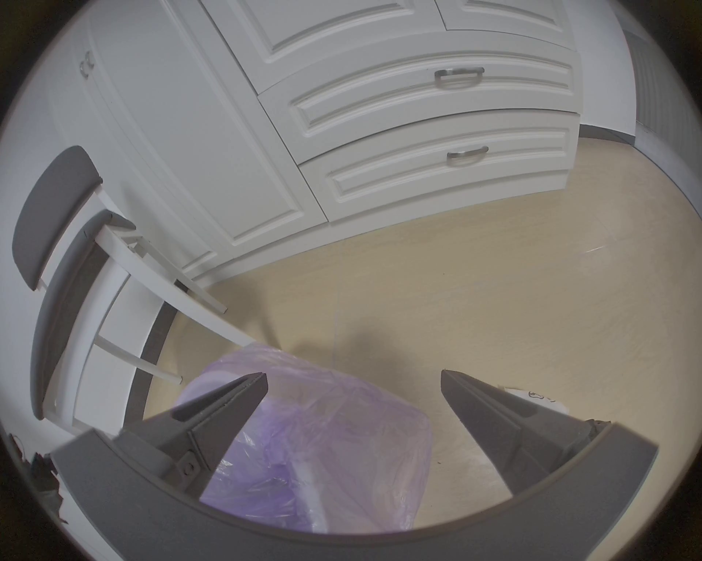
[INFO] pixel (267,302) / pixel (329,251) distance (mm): 252
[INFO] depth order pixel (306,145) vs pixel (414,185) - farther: pixel (414,185)
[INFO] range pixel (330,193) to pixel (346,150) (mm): 120
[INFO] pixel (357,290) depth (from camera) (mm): 454
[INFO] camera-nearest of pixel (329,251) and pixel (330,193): pixel (330,193)
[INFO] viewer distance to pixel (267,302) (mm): 556
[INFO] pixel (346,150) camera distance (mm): 374
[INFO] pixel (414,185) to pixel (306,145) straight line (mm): 277
